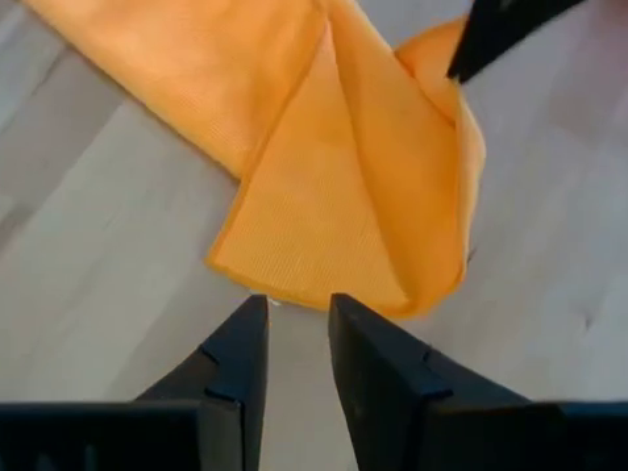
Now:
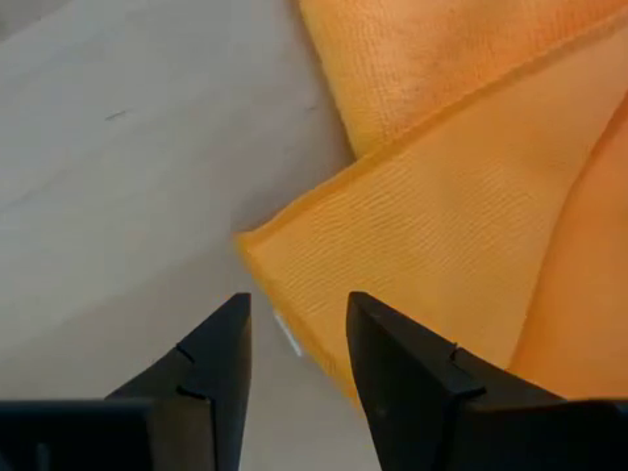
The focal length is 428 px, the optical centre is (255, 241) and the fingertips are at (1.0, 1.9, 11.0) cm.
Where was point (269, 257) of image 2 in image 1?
[225, 256]
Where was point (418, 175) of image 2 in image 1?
[275, 170]
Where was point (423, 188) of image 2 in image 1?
[282, 175]
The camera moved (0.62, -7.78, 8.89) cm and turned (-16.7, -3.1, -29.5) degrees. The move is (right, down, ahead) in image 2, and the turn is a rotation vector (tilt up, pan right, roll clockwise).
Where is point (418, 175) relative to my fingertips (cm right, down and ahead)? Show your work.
In image 1: (275, 170)
Lens distortion: small
With the camera's turn undone = (275, 170) rotated by (16.7, 3.1, 29.5) degrees = (370, 64)
Shift in y = 64 - 175 = -111 px
Pixels from centre = 64 - 241 = -177 px
Depth = (focal length · move down - pixels from centre · move ahead) / shift = (428 · (-7.78) - (-177) · 8.89) / (-111) = (-3329.84 - (-1573.53)) / (-111) = -1756.31 / (-111) = 15.8 cm
Right of the camera = (x - centre x) · depth / focal length = (418 - 255) · 15.8 / 428 = 6.0 cm
Down from the camera = (y - centre y) · depth / focal length = (175 - 241) · 15.8 / 428 = -2.4 cm
From the fingertips = (right, down, depth) - fingertips = (6.0, -2.4, 15.8) - (1.0, 1.9, 11.0) = (5.0, -4.3, 4.8) cm
If I closed now, would that point be between the fingertips? no
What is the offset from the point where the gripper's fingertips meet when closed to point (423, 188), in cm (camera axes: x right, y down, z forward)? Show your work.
In image 1: (282, 175)
Lens distortion: small
With the camera's turn undone = (282, 175) rotated by (16.7, 3.1, 29.5) degrees = (373, 73)
Shift in y = 73 - 188 = -115 px
Pixels from centre = 73 - 241 = -168 px
Depth = (focal length · move down - pixels from centre · move ahead) / shift = (428 · (-7.78) - (-168) · 8.89) / (-115) = (-3329.84 - (-1493.52)) / (-115) = -1836.32 / (-115) = 16.0 cm
Right of the camera = (x - centre x) · depth / focal length = (423 - 255) · 16.0 / 428 = 6.3 cm
Down from the camera = (y - centre y) · depth / focal length = (188 - 241) · 16.0 / 428 = -2.0 cm
From the fingertips = (right, down, depth) - fingertips = (6.3, -2.0, 16.0) - (1.0, 1.9, 11.0) = (5.3, -3.9, 5.0) cm
If I closed now, would that point be between the fingertips? no
